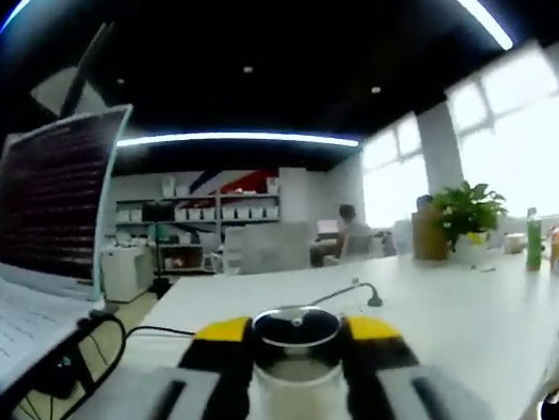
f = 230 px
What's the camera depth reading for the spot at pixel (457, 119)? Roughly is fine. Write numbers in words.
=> Seven feet
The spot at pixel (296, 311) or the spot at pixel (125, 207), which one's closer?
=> The spot at pixel (296, 311)
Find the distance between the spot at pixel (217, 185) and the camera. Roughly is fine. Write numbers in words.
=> Seventeen feet
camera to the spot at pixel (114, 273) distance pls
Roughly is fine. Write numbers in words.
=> Eight feet
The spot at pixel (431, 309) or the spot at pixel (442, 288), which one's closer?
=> The spot at pixel (431, 309)
